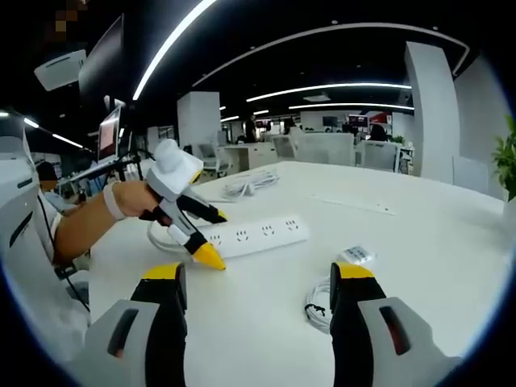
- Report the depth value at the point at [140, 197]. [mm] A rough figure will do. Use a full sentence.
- Looking through the camera, the point at [140, 197] is about 216mm away.
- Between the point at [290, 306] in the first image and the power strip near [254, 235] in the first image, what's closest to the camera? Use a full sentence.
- Looking at the point at [290, 306] in the first image and the power strip near [254, 235] in the first image, what sits nearer the lens is the point at [290, 306] in the first image.
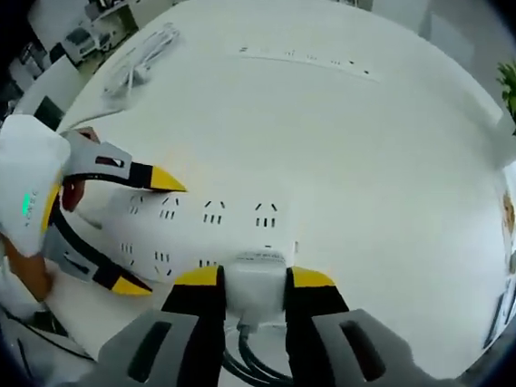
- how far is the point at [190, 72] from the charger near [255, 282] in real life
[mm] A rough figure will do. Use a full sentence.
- As the crow flies, the charger near [255, 282] to the point at [190, 72] is 329mm.
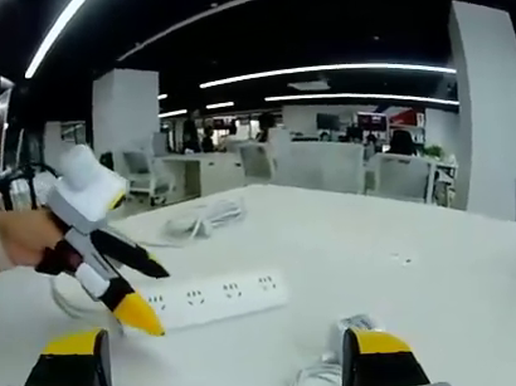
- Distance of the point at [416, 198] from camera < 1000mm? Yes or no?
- No.
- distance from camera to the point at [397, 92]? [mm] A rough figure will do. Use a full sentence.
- Relative to the camera, the point at [397, 92] sits at a depth of 4498mm.
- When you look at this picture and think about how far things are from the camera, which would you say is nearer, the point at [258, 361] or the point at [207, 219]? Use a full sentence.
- When the point at [258, 361] and the point at [207, 219] are compared by distance to the camera, the closer is the point at [258, 361].
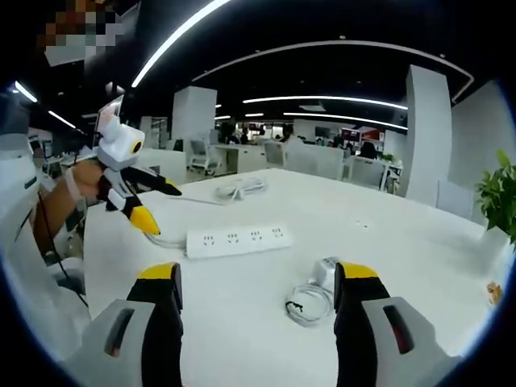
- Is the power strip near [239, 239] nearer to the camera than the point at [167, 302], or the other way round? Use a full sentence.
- Looking at the point at [167, 302] and the power strip near [239, 239], the camera sits closer to the point at [167, 302].
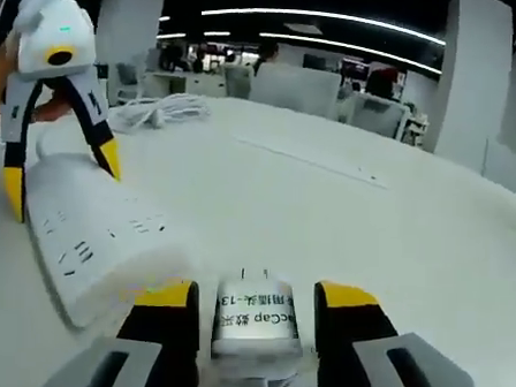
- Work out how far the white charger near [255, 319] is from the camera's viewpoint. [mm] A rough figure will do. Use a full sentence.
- The distance from the camera to the white charger near [255, 319] is 81mm.
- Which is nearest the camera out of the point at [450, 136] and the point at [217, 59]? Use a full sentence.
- Of the point at [450, 136] and the point at [217, 59], the camera is closer to the point at [450, 136].
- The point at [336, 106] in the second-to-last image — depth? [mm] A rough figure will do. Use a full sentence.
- Seen from the camera, the point at [336, 106] in the second-to-last image lies at a depth of 4324mm.
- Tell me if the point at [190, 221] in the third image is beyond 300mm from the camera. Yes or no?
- Yes.
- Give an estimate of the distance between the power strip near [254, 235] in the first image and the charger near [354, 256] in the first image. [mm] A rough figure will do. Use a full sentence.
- The straight-line distance between the power strip near [254, 235] in the first image and the charger near [354, 256] in the first image is 161mm.
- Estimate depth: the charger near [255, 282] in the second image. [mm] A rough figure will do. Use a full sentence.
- The distance between the lens and the charger near [255, 282] in the second image is 85mm.
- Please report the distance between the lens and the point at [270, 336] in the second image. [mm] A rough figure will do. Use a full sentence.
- From the lens, the point at [270, 336] in the second image is about 136mm away.
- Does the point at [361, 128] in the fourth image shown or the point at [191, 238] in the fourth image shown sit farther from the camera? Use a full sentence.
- Measured from the camera, the farther of the point at [361, 128] in the fourth image shown and the point at [191, 238] in the fourth image shown is the point at [361, 128] in the fourth image shown.
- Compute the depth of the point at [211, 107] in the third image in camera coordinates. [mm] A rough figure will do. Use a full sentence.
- Along the camera's viewing axis, the point at [211, 107] in the third image is 5238mm out.
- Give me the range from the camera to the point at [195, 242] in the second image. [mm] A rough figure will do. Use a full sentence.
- The point at [195, 242] in the second image sits 159mm from the camera.
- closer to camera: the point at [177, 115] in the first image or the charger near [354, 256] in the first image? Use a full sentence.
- From the camera's viewpoint, the closer of the point at [177, 115] in the first image and the charger near [354, 256] in the first image is the charger near [354, 256] in the first image.
